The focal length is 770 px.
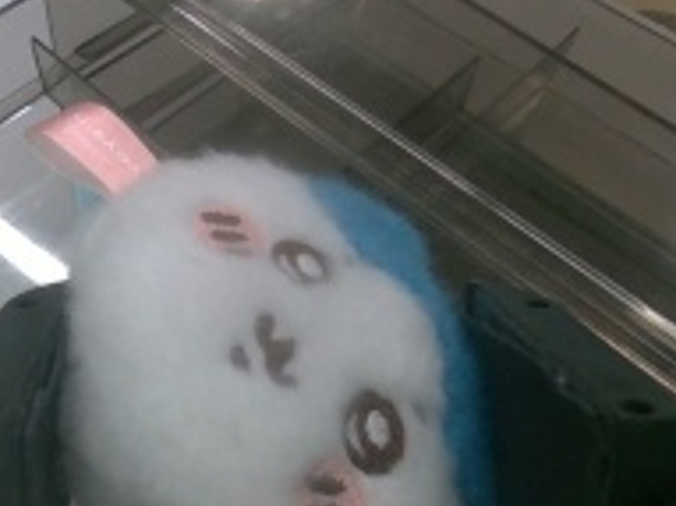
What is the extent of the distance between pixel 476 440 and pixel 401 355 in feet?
0.045

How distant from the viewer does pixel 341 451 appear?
0.081 metres

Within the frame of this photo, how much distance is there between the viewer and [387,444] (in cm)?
8.4

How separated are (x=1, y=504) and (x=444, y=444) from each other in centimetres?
4.7

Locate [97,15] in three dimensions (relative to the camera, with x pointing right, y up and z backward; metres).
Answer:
(-0.055, 0.054, -0.171)

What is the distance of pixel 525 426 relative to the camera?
0.086 m

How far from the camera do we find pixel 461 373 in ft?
0.304

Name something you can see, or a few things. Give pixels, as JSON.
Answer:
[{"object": "plush", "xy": [274, 380]}]

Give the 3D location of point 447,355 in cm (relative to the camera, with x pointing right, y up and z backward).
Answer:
(1.2, -1.2, -9.2)

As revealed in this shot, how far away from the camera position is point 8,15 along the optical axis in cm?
15.2

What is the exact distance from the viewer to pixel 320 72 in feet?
0.499

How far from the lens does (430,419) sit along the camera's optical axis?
0.087m

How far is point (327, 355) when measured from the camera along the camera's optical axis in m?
0.084
